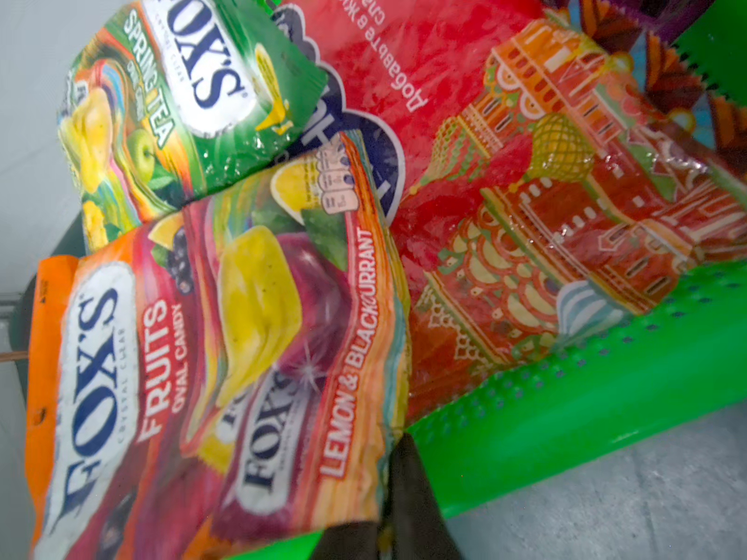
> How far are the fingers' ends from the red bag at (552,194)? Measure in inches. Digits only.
4.0
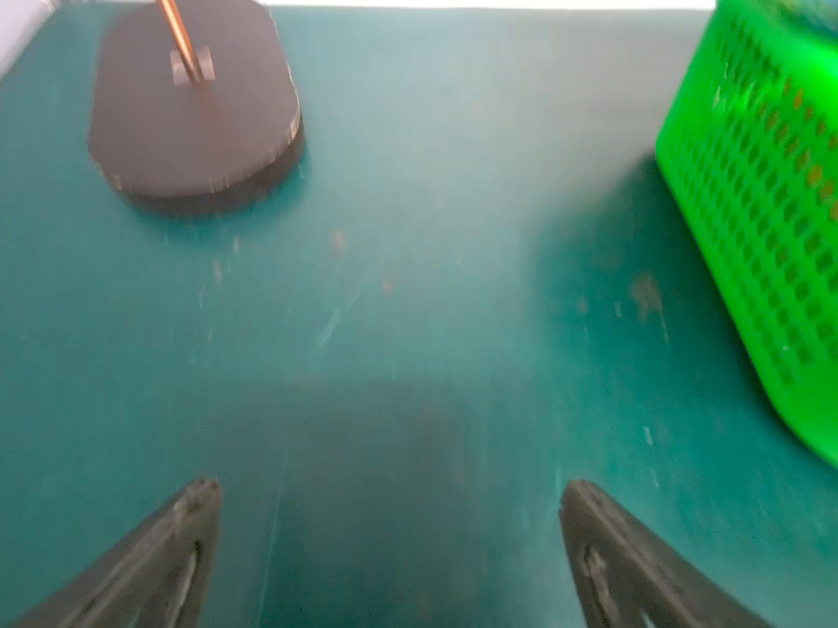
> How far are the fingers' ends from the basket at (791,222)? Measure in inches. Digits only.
6.8
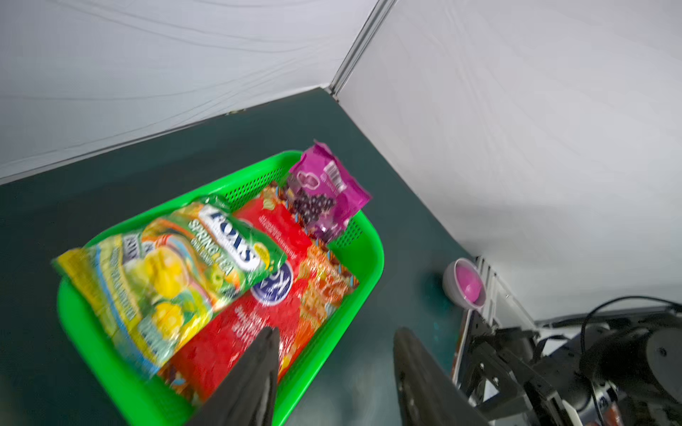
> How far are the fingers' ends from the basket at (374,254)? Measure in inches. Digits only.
13.7
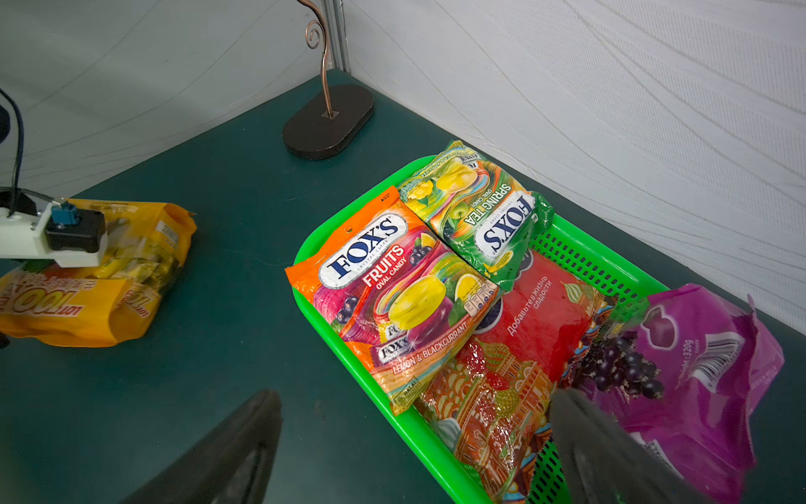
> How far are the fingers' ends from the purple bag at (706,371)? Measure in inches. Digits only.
8.7
